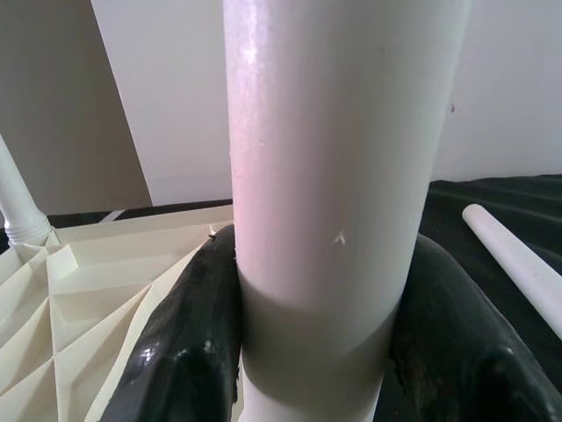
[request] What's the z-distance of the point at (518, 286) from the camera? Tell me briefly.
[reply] 32.8 cm from the camera.
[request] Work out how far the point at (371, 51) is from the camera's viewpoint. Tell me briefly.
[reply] I'd estimate 5.0 cm.
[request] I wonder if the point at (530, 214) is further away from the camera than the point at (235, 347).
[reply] Yes.
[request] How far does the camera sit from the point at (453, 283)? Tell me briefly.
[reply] About 6.2 cm from the camera.
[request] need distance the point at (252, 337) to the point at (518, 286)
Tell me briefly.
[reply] It comes to 34.8 cm.
